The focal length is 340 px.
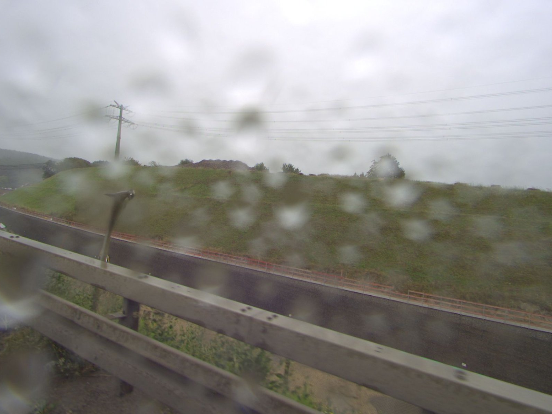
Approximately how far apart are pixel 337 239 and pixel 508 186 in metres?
29.9

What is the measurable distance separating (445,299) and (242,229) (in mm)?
34297

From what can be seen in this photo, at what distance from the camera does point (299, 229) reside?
5657cm

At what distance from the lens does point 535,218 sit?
4916 cm

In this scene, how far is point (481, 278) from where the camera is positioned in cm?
3976

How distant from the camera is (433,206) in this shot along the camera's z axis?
5690 centimetres

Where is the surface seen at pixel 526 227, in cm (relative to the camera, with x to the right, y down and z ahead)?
(3206, 251, 4555)

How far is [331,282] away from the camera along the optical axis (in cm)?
4228

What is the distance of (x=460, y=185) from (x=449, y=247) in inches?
758

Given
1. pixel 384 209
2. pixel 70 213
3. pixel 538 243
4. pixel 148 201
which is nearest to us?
pixel 70 213

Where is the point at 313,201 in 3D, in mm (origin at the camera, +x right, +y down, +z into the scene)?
(7300, -1041, 67273)

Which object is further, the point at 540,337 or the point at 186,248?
the point at 540,337

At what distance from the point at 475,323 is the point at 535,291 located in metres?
7.88

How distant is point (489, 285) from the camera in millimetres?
38601

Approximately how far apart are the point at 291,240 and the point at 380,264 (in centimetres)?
1451

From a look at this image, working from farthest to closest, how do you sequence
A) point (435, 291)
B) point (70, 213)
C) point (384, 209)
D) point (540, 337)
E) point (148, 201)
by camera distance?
point (384, 209), point (435, 291), point (540, 337), point (148, 201), point (70, 213)

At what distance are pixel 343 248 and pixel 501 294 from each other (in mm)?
19131

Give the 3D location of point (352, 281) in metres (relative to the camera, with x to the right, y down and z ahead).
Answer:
(9.75, 9.25, 44.11)

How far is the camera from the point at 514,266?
4024 cm

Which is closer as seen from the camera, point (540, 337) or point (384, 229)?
point (540, 337)

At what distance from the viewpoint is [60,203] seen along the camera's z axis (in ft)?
9.14

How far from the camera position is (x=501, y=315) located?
3587 cm

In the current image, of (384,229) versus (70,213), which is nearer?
(70,213)
